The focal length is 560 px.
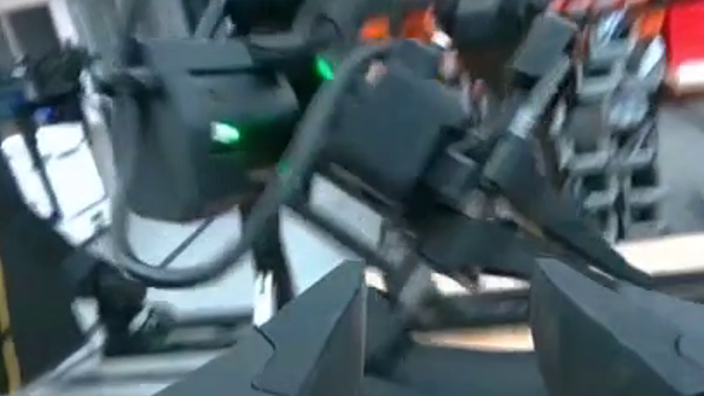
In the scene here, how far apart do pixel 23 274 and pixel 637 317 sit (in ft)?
7.93

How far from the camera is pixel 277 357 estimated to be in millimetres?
68

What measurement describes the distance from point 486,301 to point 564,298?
654 millimetres

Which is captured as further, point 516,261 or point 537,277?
point 516,261

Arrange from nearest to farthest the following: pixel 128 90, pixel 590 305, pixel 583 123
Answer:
pixel 590 305
pixel 128 90
pixel 583 123

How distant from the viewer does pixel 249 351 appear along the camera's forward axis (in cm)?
6.9

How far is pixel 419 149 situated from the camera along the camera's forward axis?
23.0 cm

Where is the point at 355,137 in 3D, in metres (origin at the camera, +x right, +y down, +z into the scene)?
(0.002, -0.025, 0.234)

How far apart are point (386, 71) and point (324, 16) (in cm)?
5.1

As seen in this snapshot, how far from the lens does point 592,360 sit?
76 millimetres

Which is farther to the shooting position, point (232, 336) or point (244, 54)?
point (232, 336)

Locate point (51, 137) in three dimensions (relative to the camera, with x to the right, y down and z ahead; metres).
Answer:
(-1.922, -0.390, 3.706)

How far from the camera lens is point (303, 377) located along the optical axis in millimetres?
63

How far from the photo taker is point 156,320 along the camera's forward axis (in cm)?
83.4

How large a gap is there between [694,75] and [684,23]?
0.23 metres

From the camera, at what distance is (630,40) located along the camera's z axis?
6.460ft

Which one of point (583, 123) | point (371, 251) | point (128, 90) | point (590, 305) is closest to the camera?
point (590, 305)

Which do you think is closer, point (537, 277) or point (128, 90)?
point (537, 277)

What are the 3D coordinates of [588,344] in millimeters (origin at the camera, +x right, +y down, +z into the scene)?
(33, 21, 77)

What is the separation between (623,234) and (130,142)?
2.34 meters

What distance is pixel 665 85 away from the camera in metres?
2.04

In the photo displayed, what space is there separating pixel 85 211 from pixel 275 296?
3.63 m

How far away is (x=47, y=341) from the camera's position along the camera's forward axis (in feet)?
7.21
